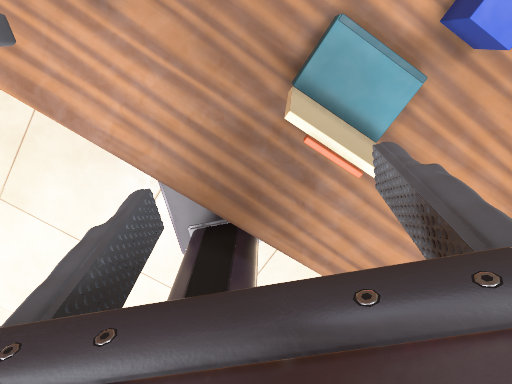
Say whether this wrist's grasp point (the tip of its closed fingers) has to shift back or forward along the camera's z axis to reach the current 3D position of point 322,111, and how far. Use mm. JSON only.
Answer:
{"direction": "forward", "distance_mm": 415}

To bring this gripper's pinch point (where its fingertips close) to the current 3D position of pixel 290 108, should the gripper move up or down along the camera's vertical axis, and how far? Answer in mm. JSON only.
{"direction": "up", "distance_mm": 115}

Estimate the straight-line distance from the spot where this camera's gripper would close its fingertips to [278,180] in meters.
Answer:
0.545

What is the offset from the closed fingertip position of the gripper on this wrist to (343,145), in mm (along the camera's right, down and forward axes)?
(122, -65, 341)

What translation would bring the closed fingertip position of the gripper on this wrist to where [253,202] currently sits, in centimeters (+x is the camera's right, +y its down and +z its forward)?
(-0.8, 2.3, 56.2)

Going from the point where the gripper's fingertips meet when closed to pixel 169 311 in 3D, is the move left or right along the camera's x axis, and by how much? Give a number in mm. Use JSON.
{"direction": "left", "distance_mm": 21}

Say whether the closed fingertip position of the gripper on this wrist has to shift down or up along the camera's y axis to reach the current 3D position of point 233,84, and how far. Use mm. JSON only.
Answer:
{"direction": "up", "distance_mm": 191}

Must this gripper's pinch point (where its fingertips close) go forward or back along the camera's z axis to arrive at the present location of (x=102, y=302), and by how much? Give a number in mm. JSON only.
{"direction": "back", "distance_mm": 59}

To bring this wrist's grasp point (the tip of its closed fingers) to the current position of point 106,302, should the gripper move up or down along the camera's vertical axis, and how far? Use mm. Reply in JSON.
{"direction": "down", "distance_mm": 40}

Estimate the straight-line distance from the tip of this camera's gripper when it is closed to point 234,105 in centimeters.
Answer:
51.6

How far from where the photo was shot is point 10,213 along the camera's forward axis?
66.83 inches

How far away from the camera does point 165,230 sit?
171.1 centimetres

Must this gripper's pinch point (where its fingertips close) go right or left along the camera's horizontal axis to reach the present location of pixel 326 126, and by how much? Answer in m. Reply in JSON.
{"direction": "right", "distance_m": 0.102}

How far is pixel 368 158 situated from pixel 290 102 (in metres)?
0.143

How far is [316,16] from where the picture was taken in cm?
61.6

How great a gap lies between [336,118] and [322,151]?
127 mm

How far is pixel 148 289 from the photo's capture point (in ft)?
6.041

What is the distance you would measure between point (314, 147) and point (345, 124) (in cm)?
13.7

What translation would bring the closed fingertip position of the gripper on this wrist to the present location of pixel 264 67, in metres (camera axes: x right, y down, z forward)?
(0.012, -0.218, 0.463)

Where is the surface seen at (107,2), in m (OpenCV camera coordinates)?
(-0.248, -0.317, 0.615)
